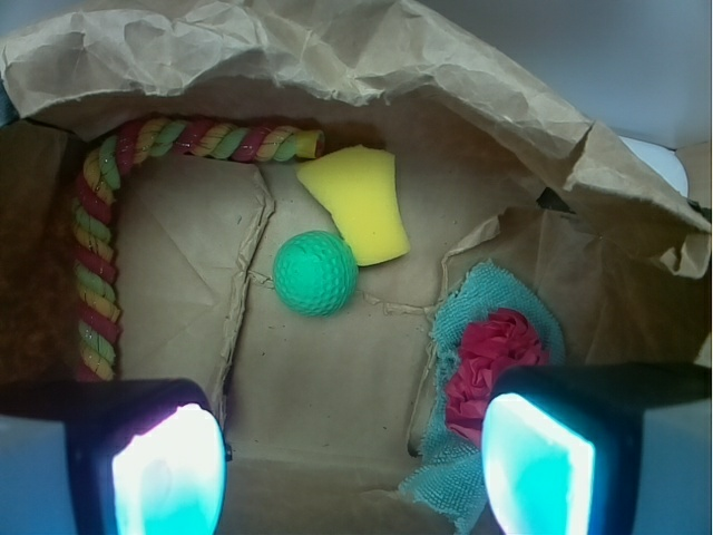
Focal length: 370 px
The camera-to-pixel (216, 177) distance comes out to 8 inches.
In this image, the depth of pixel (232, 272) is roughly 8 inches.
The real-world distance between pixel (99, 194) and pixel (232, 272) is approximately 3 inches.
